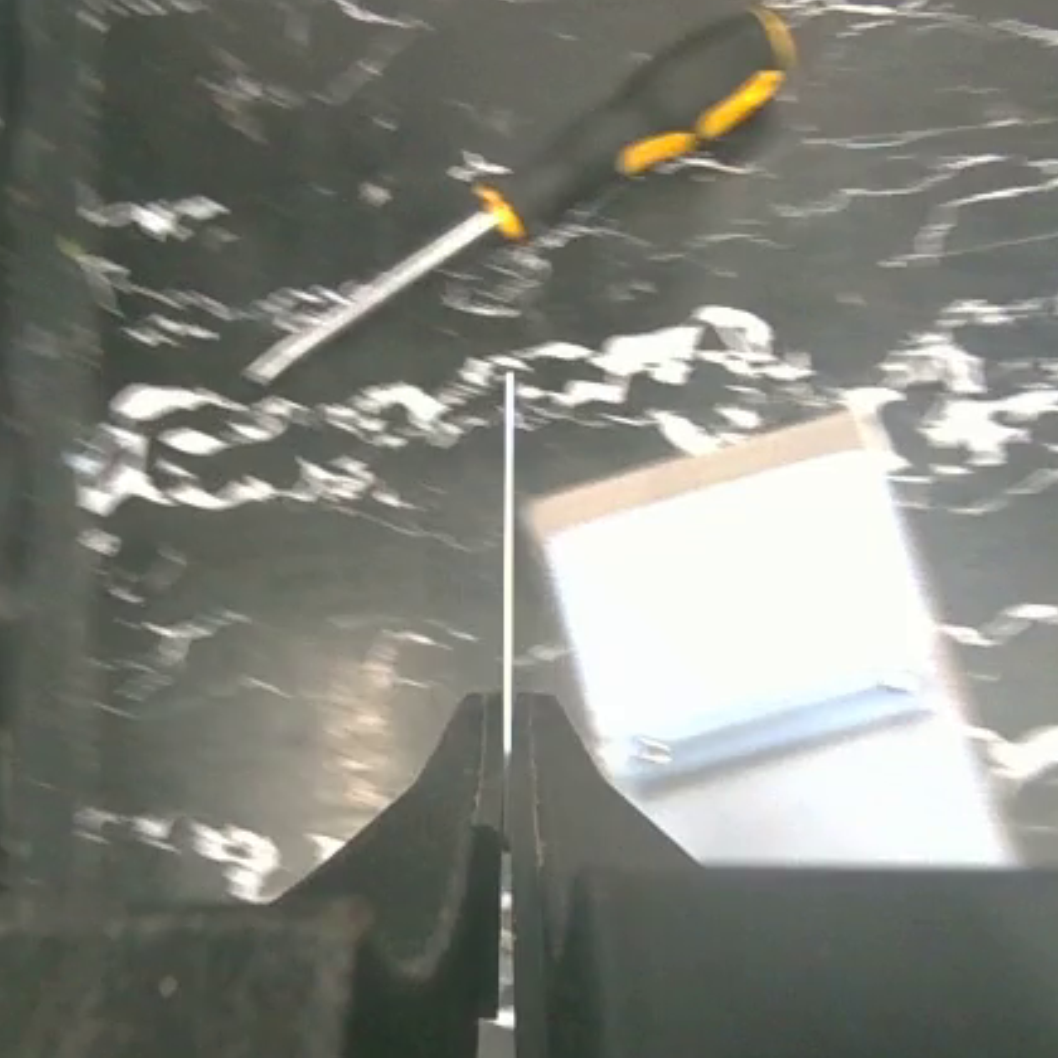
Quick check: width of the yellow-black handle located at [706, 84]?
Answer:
2.4 centimeters.
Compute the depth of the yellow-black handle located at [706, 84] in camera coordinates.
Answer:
32.4 centimeters.
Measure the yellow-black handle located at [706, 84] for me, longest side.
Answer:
10.3 centimeters.
